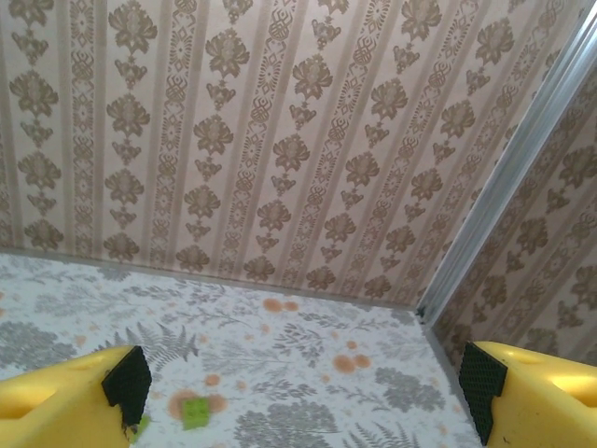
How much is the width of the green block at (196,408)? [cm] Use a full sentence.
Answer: The physical width of the green block at (196,408) comes out to 3.5 centimetres.
